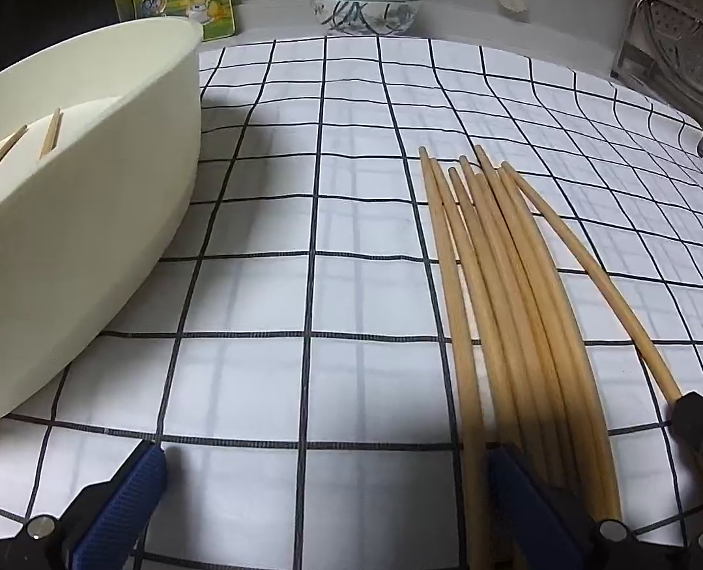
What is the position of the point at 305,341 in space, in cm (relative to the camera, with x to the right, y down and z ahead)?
(-1.6, 1.9, 13.5)

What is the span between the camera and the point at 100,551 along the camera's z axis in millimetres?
57

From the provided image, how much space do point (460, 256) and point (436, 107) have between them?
0.155 meters

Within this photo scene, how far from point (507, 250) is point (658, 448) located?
0.353ft

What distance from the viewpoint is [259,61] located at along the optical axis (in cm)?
30.6

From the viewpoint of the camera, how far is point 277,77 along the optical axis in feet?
0.952

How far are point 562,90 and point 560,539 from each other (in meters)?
0.379

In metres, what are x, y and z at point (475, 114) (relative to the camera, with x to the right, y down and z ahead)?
(0.091, -0.127, 0.265)

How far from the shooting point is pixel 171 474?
3.99 inches

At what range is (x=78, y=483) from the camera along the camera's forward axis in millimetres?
94

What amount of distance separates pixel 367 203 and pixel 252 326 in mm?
84

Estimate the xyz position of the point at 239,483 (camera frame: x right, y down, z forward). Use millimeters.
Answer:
(-32, 57, 102)

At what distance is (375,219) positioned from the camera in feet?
0.585

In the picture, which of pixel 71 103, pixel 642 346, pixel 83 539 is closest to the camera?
pixel 83 539

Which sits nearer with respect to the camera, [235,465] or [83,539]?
[83,539]

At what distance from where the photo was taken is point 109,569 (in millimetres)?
58

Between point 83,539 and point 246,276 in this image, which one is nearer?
point 83,539

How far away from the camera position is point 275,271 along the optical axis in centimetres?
15.5

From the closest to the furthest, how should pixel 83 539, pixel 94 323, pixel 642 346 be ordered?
pixel 83 539 < pixel 94 323 < pixel 642 346

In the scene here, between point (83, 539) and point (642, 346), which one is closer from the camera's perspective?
point (83, 539)

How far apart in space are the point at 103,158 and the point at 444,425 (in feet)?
0.420

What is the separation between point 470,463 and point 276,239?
116 mm

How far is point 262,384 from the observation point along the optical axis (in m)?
0.124
